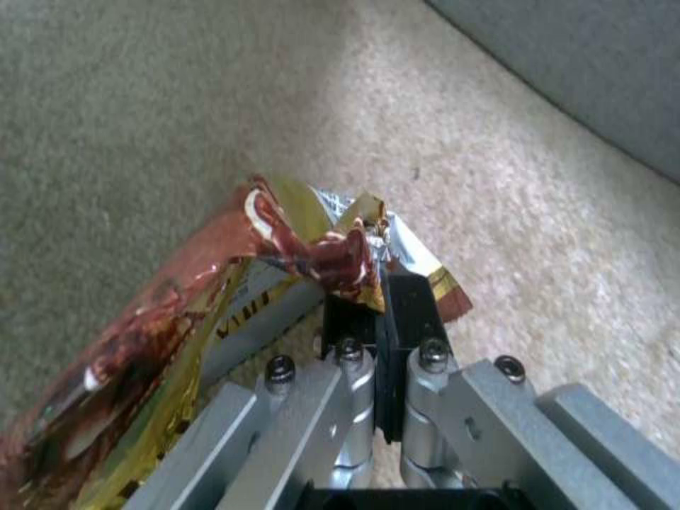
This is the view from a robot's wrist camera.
The camera's distance to the spot at (163, 184) comes out to 6.4 inches.
The distance between the lens and the spot at (24, 298) is 5.0 inches.
The estimated distance from the spot at (24, 298) to the spot at (373, 187) is 6.5 inches.
Of the spot at (486, 318) and the spot at (613, 245), the camera is farther from the spot at (613, 245).
The spot at (265, 56) has a depth from the camera of 8.5 inches.
Measured from the camera, the spot at (373, 187) is 8.3 inches away.
Between the spot at (570, 93) and the spot at (486, 318), the distance is 9.0 inches.
